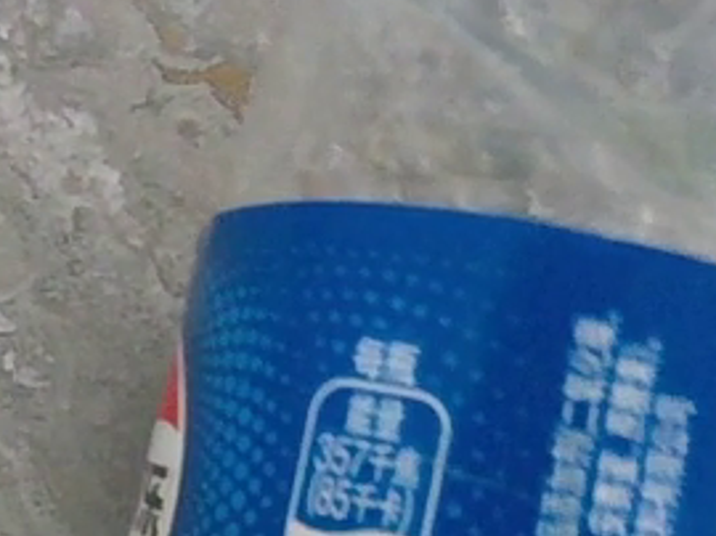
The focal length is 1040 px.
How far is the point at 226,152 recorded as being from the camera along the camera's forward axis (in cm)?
11.1

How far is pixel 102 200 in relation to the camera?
0.11 metres

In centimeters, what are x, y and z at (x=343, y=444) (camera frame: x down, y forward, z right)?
(1.0, 5.8, -0.1)

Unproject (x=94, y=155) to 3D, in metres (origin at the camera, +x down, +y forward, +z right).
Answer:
(-0.011, 0.110, -0.027)

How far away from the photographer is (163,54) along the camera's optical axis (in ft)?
0.37

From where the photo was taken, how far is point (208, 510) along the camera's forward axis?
6.3 cm

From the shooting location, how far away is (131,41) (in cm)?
11.1

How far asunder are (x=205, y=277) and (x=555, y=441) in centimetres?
3.0

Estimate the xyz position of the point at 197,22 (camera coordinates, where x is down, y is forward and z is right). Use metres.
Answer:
(-0.025, 0.112, -0.017)

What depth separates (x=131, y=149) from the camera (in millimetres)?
110

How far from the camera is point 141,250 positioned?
0.11 m

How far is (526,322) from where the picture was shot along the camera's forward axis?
0.184ft

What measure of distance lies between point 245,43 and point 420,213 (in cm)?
5.8

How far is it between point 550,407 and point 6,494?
2.80 inches

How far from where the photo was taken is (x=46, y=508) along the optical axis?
0.11 meters
